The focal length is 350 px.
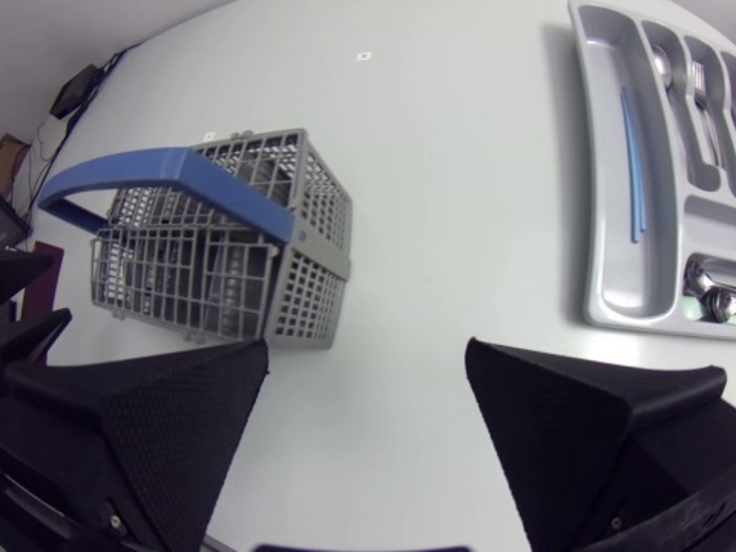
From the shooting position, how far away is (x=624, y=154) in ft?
0.858

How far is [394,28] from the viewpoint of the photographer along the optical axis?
1.223 ft

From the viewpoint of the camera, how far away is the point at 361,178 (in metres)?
0.336

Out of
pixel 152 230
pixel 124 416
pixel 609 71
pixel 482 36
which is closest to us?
pixel 124 416

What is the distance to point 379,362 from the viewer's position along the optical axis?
11.53 inches

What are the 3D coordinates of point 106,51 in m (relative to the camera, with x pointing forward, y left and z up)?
(0.637, 0.770, 0.641)

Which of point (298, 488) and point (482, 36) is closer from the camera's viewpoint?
point (298, 488)

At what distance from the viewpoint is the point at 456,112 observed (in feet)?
1.057

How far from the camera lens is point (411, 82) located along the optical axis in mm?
346

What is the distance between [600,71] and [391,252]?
0.325 m

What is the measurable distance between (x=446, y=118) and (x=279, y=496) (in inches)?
16.38

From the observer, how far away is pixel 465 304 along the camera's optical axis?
0.283 metres

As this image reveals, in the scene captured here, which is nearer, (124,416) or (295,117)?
(124,416)

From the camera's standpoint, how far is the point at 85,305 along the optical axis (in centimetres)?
43.8

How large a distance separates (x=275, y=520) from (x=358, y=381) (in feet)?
0.597

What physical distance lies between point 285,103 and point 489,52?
257mm

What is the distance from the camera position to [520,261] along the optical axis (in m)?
0.277

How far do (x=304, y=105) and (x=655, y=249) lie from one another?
411 millimetres

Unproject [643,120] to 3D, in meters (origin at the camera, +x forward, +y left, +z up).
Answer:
(0.253, -0.289, 0.159)

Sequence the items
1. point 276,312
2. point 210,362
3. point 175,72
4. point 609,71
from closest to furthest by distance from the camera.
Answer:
point 210,362
point 276,312
point 609,71
point 175,72

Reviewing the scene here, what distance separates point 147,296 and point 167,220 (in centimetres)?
6.6

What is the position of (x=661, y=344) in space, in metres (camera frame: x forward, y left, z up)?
(0.222, -0.257, -0.064)

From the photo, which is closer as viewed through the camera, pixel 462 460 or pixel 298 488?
pixel 462 460
